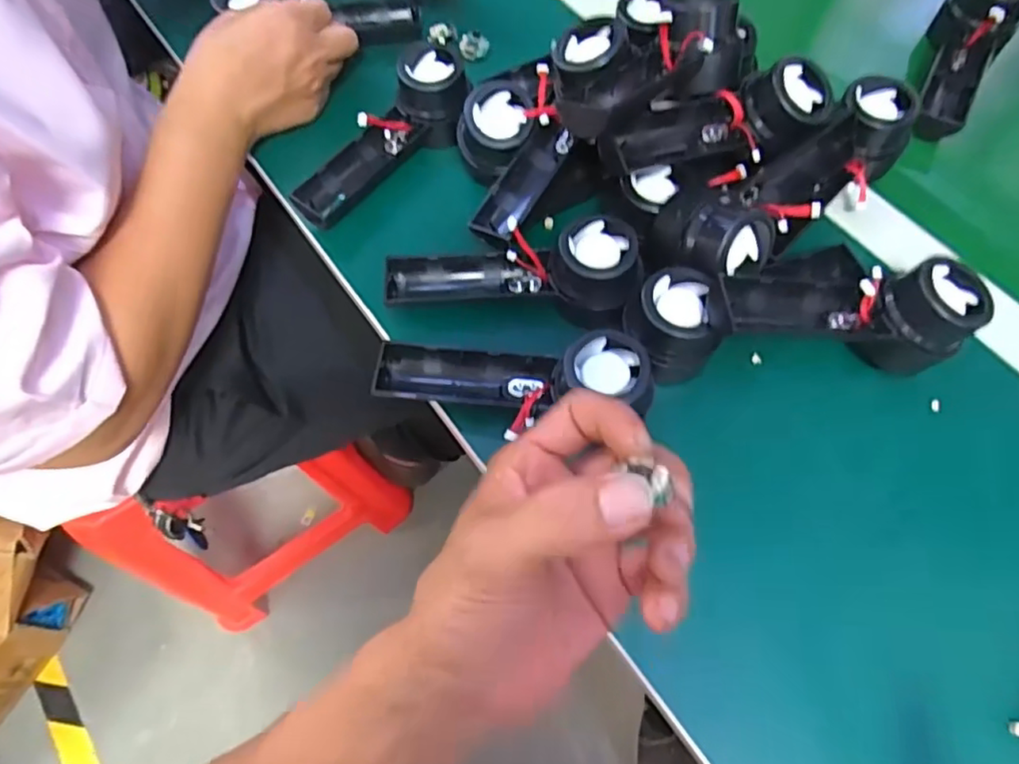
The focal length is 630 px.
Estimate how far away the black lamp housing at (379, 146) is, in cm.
46.4
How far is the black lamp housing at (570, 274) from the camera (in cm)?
40.7
